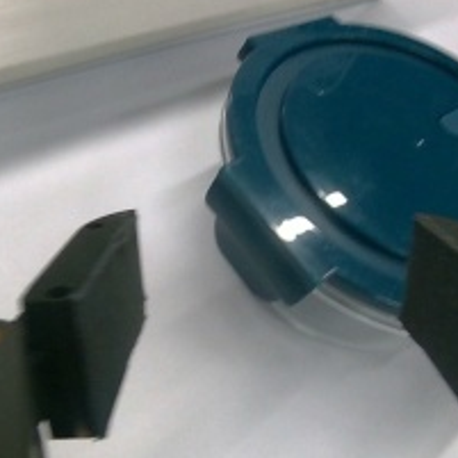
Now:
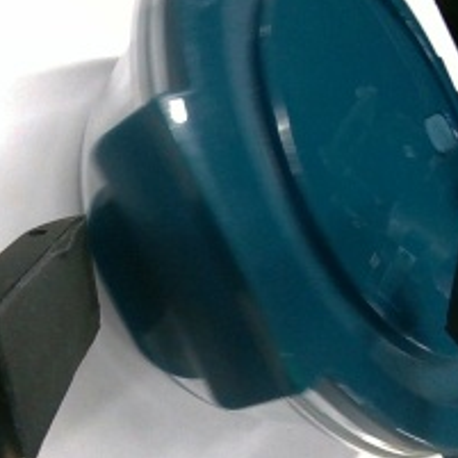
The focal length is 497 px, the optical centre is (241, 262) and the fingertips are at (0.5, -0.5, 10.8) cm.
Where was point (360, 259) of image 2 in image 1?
[385, 232]
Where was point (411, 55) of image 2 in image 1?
[432, 77]
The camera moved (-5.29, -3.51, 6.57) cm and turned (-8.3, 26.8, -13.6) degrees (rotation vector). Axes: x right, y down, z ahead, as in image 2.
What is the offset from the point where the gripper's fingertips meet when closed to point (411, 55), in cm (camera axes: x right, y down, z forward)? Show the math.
Match in image 1: (432, 77)
Lens distortion: small
With the camera's turn undone = (432, 77) rotated by (8.3, -26.8, 13.6) degrees = (241, 32)
Parallax in x = 241 - 411 = -170 px
Pixels from centre = 241 - 241 = 0 px
Depth = (focal length * move right - pixels from centre * move ahead) / parallax = (497 * (-5.29) - 0 * 6.57) / (-170) = (-2629.13 - 0) / (-170) = -2629.13 / (-170) = 15.5 cm
Right of the camera = (x - centre x) * depth / focal length = (411 - 241) * 15.5 / 497 = 5.3 cm
Down from the camera = (y - centre y) * depth / focal length = (55 - 262) * 15.5 / 497 = -6.5 cm
Offset = (right, down, depth) - fingertips = (5.3, -6.5, 15.5) - (0.5, -0.5, 10.8) = (4.8, -6.0, 4.7) cm
If I closed now, would that point be between the fingertips? no
